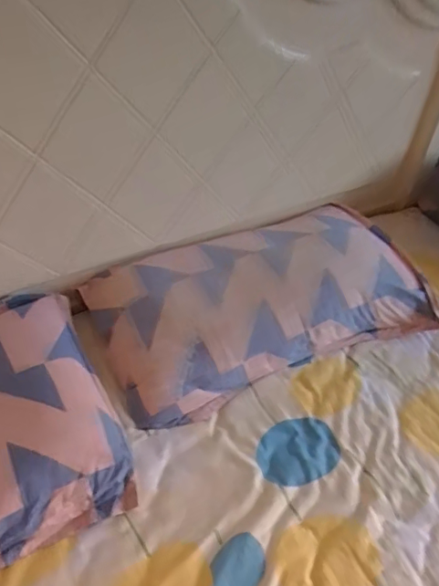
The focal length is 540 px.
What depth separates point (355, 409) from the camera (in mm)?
1004

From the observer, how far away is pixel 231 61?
0.917 meters

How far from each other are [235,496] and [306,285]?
0.405 metres

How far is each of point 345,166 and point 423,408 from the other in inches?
21.48

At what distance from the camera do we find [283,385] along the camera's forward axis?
1019mm

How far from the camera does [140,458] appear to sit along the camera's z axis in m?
0.893

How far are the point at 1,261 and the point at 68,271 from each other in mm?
134

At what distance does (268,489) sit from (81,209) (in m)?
0.593

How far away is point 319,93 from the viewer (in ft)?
3.504

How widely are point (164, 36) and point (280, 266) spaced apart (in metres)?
0.451

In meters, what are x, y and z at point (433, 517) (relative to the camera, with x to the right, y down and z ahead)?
(0.343, 0.359, 0.869)

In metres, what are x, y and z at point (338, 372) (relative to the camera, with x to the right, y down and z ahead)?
(0.230, 0.155, 1.054)

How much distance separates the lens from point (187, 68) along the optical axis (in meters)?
0.883

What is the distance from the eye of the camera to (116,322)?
39.16 inches

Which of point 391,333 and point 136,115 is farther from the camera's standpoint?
point 391,333

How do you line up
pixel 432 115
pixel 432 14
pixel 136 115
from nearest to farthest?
pixel 136 115 → pixel 432 14 → pixel 432 115

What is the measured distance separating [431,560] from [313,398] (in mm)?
317

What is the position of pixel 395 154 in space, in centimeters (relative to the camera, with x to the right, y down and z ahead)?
(41.9, -32.9, 130.0)

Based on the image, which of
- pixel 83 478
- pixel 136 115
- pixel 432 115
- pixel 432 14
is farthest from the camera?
pixel 432 115

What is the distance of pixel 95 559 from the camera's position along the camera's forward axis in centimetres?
78.9

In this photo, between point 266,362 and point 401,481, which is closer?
point 401,481

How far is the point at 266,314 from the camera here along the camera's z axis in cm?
100.6

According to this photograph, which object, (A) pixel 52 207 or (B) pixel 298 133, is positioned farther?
(B) pixel 298 133
